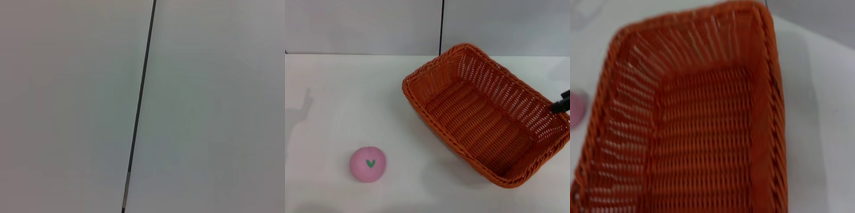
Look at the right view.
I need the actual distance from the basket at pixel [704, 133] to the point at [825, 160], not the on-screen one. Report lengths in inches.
About 5.4 inches apart.
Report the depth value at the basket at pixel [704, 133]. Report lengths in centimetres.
It's 32.8 centimetres away.
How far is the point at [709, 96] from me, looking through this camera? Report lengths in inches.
13.6 inches, roughly.
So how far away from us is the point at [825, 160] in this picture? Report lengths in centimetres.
28.1 centimetres or so.
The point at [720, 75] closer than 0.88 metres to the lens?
yes
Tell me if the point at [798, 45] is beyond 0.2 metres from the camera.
yes
